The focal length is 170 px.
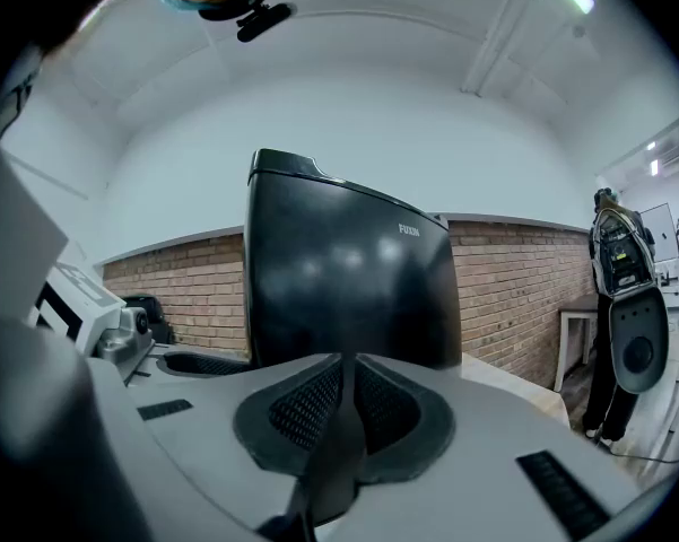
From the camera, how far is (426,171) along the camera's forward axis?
767 millimetres

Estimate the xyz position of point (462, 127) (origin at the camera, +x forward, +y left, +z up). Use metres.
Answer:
(0.815, -0.859, 1.022)

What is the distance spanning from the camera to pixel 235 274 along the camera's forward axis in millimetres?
866

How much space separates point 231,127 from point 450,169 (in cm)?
143.1

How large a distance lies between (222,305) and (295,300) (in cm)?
95.5

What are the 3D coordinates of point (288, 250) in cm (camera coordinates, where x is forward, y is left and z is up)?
(14.0, 4.3, 1.8)

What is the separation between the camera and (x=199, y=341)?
818 mm

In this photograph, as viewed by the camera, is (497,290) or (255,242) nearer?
(255,242)

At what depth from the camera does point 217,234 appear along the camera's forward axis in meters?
0.81

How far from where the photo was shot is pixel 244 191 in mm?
778

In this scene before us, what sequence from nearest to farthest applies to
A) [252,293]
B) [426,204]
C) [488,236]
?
[252,293], [426,204], [488,236]

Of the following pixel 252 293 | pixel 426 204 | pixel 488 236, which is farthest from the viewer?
pixel 488 236

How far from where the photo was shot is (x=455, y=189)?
2.468ft

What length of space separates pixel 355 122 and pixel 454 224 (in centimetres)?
84.2

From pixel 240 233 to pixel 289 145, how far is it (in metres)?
0.56

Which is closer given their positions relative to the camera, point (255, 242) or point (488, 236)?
point (255, 242)

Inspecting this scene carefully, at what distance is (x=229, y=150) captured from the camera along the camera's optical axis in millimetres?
818

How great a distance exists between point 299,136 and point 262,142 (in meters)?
0.22

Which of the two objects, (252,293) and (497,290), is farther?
(497,290)

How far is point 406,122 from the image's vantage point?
2.672 feet

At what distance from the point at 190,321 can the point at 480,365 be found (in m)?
1.50

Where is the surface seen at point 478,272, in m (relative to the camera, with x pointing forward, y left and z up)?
(0.818, -0.801, -0.012)

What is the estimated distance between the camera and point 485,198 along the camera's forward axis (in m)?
0.74
